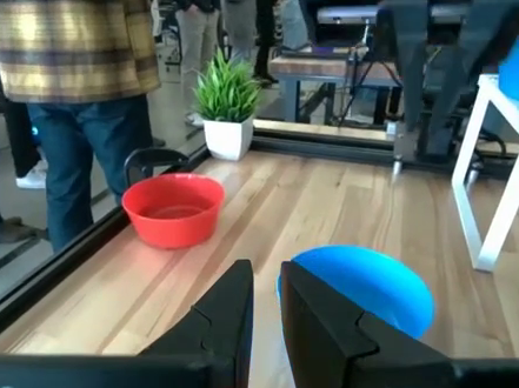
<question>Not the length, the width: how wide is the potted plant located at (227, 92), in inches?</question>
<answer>3.8 in.</answer>
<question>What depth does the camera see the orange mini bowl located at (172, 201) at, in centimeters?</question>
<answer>51.4 cm.</answer>
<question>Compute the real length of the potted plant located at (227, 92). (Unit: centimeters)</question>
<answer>15.5 cm.</answer>
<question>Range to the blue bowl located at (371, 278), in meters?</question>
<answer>0.348 m.</answer>
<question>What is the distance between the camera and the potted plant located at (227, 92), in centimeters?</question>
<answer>61.2 cm.</answer>
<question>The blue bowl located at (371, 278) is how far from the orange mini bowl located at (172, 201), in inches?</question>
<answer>10.9 in.</answer>
